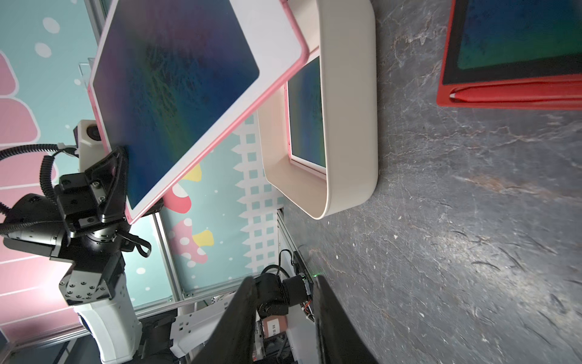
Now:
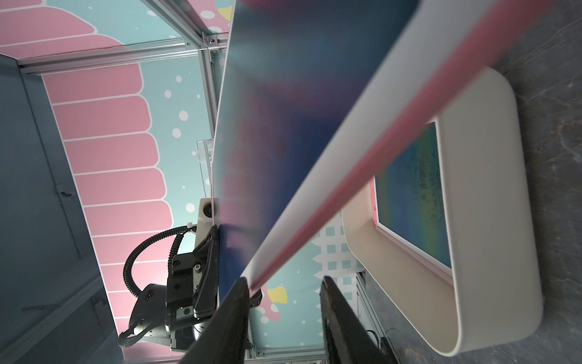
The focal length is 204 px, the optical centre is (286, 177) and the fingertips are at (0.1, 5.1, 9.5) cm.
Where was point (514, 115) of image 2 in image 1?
[373, 35]
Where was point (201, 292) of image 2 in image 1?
[110, 201]
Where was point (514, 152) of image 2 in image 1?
[370, 63]
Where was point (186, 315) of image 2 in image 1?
[91, 223]
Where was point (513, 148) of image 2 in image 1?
[369, 61]
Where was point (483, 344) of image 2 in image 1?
[342, 207]
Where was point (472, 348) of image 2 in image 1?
[335, 211]
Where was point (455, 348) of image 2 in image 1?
[324, 211]
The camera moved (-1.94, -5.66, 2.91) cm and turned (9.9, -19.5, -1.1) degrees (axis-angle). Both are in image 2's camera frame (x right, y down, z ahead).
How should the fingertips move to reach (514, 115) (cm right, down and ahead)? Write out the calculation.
Match in image 1: (373, 35)
Lens distortion: small, but non-square pixels can throw off triangulation
Depth by eye ~ 16.5 cm
Right of the camera ~ 18.6 cm
Down from the camera ~ -4.6 cm
Offset = (right, down, depth) - fingertips = (18.6, -4.6, 16.5) - (0.1, 5.1, 9.5) = (18.5, -9.7, 7.0) cm
Would the fingertips close on that exact spot? no
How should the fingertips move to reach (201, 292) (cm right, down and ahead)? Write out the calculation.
Match in image 1: (110, 201)
Lens distortion: small, but non-square pixels can throw off triangulation
Depth by eye ~ 20.5 cm
Right of the camera ~ -8.5 cm
Down from the camera ~ 10.9 cm
Offset = (right, down, depth) - fingertips = (-8.5, 10.9, 20.5) - (0.1, 5.1, 9.5) = (-8.6, 5.8, 11.0) cm
Would the fingertips close on that exact spot? no
